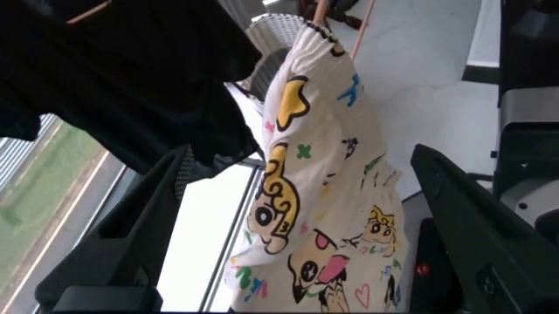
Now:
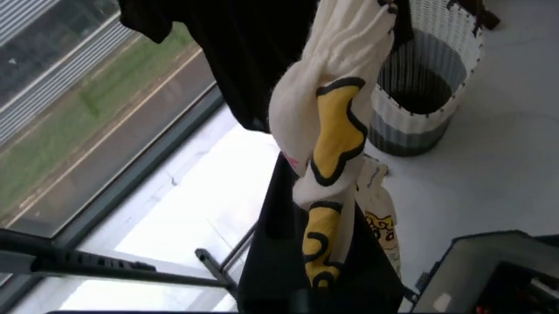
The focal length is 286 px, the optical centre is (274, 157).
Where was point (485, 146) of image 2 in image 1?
[386, 126]
